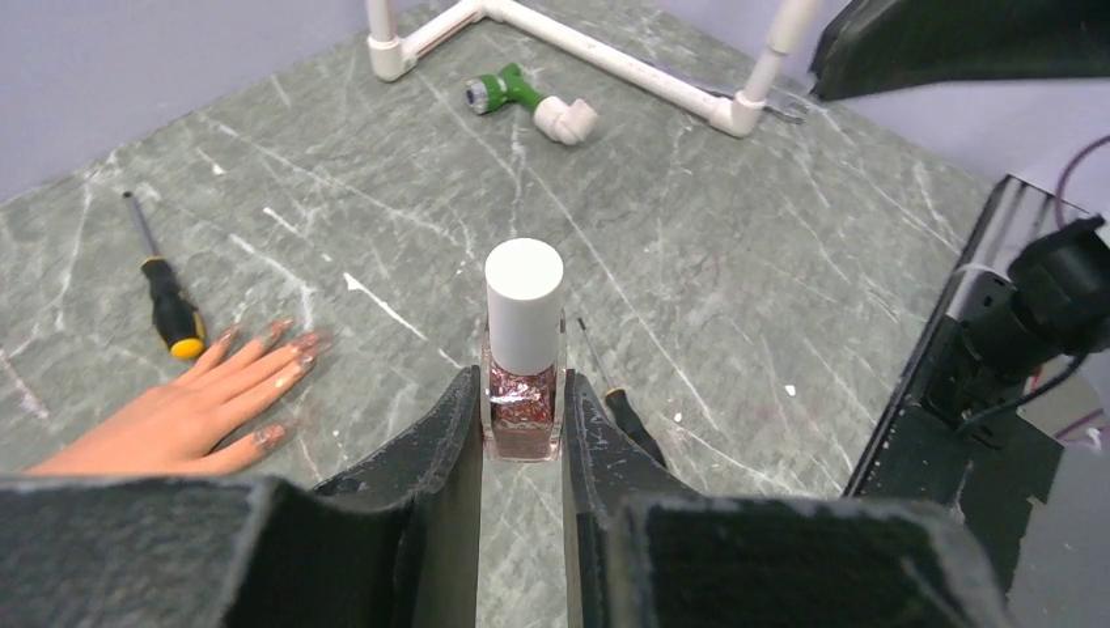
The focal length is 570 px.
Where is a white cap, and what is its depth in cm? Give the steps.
Location: (521, 262)
Edge pixels: (487, 306), (560, 306)
Size in the image = 560 - 487 = 73 px
Actual size ≈ 1.5 cm
Depth = focal length * actual size / size in the image = 570 * 1.5 / 73 = 11.7 cm
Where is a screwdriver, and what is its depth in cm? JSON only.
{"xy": [178, 323], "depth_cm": 41.9}
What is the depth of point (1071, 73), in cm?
10.4
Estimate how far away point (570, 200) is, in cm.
57.3
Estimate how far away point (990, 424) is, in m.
0.475
